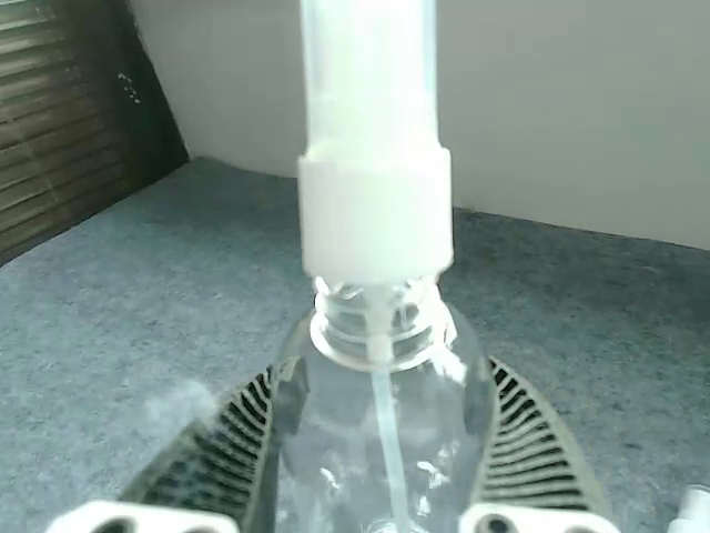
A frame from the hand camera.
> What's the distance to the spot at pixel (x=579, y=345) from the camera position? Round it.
around 14 in
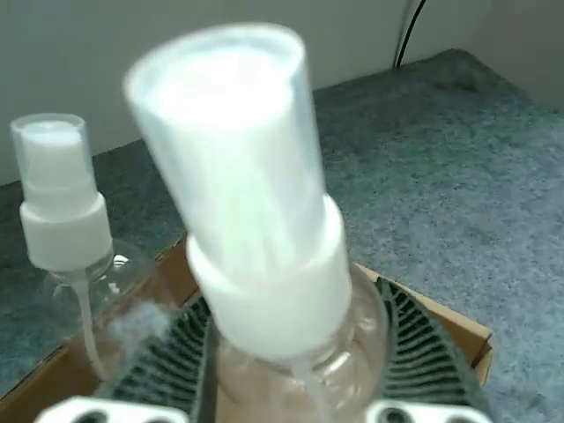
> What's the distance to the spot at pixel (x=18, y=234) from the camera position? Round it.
around 11 in
